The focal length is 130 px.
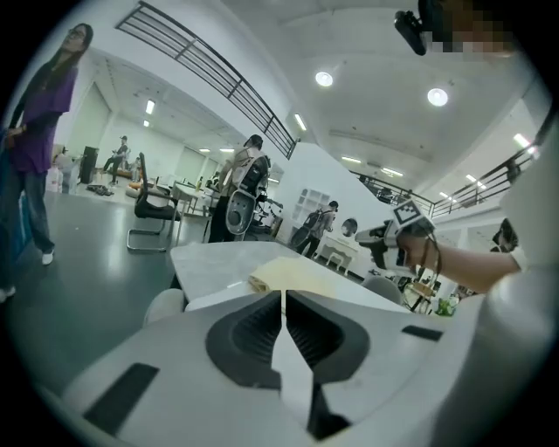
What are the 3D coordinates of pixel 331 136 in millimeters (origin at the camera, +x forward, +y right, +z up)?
(6623, 2951, 5196)

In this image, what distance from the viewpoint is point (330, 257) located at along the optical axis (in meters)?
3.567

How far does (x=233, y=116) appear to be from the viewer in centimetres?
266.1

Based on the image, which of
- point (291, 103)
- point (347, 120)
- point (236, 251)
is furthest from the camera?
point (347, 120)

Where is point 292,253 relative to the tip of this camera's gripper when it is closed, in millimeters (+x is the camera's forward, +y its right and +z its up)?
(651, 57, -115)

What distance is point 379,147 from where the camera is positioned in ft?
17.603

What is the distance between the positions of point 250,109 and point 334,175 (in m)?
3.277

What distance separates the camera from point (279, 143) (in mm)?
4477

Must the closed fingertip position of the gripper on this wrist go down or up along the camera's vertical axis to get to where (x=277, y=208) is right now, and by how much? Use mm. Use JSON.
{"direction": "up", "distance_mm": 620}

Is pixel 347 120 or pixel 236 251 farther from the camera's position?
pixel 347 120

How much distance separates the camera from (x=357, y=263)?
138.17 inches

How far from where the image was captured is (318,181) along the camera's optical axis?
4240mm

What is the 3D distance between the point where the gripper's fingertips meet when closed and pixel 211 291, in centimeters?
23.2

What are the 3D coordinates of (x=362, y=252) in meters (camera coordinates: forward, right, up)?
(3.492, 2.380, -0.820)

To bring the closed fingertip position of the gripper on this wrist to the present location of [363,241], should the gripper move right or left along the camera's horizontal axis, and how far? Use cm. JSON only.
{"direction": "right", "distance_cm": 20.9}

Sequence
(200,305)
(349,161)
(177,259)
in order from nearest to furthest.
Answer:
(200,305) < (177,259) < (349,161)

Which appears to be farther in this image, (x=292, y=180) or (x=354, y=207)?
(x=292, y=180)

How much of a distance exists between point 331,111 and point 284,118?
2704 mm

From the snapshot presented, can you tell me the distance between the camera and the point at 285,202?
4652 mm

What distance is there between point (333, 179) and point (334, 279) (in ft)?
13.504

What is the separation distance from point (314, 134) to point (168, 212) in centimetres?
698.4

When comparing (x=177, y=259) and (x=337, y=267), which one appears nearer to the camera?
(x=177, y=259)

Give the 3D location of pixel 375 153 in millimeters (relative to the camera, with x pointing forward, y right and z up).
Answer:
(5898, 5228, 4005)

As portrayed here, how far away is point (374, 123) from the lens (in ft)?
14.029

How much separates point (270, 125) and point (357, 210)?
3.941 metres

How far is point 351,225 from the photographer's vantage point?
3693 millimetres

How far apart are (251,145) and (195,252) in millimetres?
1496
